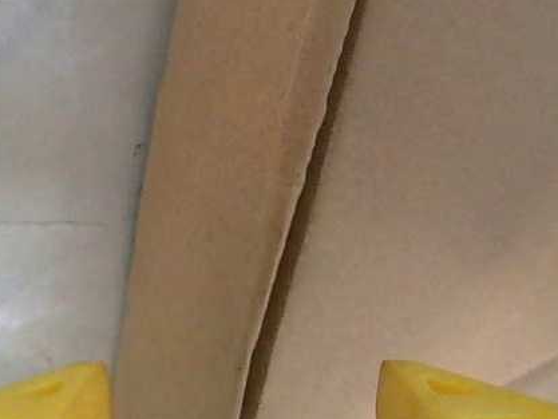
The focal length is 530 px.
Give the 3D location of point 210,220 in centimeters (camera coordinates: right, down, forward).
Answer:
(-1.4, 0.2, 10.9)

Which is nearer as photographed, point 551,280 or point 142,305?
point 142,305

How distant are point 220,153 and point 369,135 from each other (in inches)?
1.18

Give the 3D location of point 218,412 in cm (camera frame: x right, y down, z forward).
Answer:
(-1.3, 4.4, 11.3)

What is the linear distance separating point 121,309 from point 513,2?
127 mm

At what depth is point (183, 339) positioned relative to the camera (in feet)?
0.393

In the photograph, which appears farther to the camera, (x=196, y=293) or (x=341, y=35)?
(x=196, y=293)

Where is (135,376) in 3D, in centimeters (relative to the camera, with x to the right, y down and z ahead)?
(-3.8, 4.4, 13.8)

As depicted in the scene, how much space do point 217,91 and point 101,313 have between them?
78 millimetres

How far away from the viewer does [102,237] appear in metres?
0.137

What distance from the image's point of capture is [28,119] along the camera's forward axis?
0.114m

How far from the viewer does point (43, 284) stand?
13.2cm

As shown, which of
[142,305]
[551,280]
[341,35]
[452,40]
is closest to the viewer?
[341,35]

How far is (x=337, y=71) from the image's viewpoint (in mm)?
92

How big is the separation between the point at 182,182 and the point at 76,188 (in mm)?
32

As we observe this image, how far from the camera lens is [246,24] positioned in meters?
0.096

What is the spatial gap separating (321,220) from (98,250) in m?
0.066

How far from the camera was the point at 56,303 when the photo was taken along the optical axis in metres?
0.136

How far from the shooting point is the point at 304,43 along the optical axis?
87mm

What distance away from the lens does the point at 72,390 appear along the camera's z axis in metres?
0.076

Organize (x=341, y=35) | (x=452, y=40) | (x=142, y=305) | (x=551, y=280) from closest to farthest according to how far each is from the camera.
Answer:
(x=341, y=35), (x=452, y=40), (x=142, y=305), (x=551, y=280)

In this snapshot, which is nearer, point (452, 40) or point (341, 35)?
point (341, 35)

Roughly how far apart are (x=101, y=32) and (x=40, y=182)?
1.50 inches
